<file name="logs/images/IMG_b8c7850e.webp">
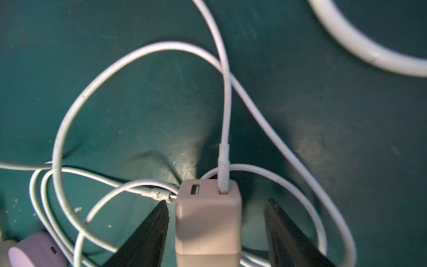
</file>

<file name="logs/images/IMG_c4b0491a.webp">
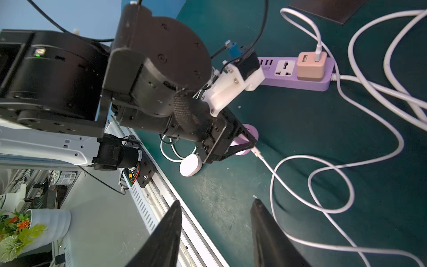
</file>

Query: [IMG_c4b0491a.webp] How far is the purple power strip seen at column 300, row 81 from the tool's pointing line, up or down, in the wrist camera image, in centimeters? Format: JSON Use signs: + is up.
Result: {"up_cm": 2.5}
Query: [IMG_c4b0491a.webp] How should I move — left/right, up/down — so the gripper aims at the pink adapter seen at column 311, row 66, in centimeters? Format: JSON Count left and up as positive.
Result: {"left_cm": -16.2, "up_cm": 5.6}
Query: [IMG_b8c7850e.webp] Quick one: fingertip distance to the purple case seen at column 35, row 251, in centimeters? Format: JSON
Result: {"answer_cm": 23.4}
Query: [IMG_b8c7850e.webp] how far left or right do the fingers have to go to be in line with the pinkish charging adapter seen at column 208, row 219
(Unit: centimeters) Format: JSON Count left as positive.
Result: {"left_cm": 0.8}
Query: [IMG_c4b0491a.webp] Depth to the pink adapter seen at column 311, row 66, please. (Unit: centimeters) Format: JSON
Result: {"answer_cm": 25.9}
